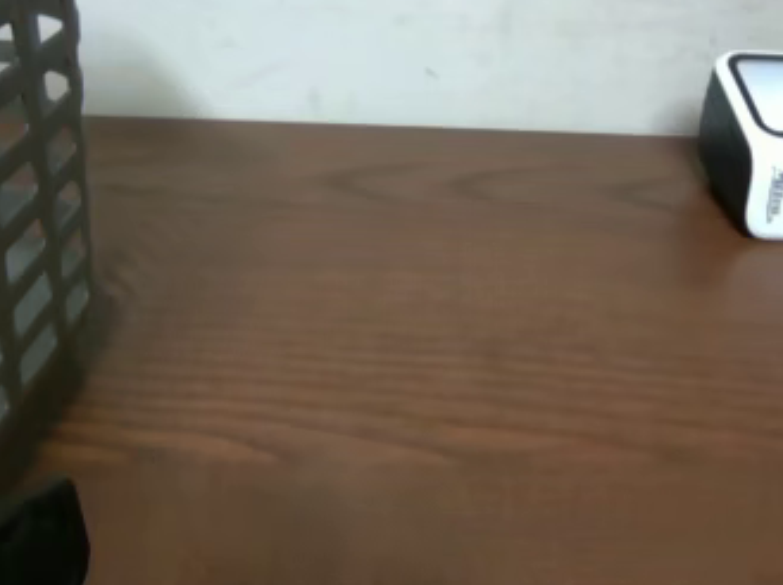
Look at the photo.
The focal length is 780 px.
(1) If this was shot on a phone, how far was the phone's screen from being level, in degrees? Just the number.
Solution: 55
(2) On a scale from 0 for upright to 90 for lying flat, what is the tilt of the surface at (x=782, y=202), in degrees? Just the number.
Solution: 3
